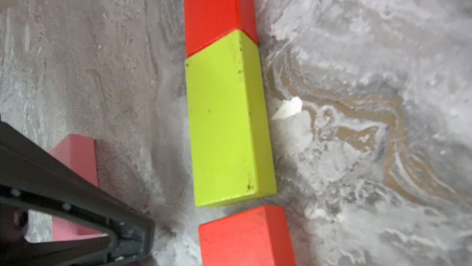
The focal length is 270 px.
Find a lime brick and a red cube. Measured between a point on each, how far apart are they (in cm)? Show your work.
Lime brick: at (233, 169), depth ~ 9.6 cm
Red cube: at (249, 263), depth ~ 8.7 cm
Difference across the image ~ 2.9 cm
Depth difference = 9.6 - 8.7 = 0.9 cm
Distance = sqrt(difference across the image**2 + depth difference**2) = sqrt(2.9**2 + 0.9**2) = 3.0 cm
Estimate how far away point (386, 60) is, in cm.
8.8
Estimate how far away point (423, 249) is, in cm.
7.7
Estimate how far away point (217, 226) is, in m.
0.10
